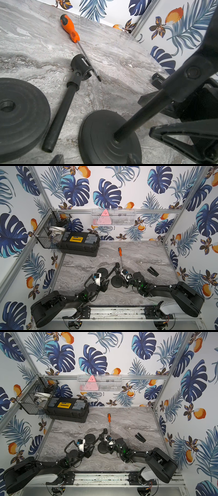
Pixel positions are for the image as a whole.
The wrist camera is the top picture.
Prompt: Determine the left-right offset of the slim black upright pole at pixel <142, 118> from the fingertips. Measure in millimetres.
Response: right 55 mm

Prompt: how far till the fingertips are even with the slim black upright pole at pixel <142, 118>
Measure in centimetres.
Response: 5.5 cm

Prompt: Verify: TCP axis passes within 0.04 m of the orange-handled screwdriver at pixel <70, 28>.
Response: nope

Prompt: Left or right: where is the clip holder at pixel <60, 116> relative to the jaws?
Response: left

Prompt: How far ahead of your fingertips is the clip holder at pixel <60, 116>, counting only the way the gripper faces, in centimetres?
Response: 8.6 cm

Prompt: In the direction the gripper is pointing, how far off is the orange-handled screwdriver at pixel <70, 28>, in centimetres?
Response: 35.1 cm

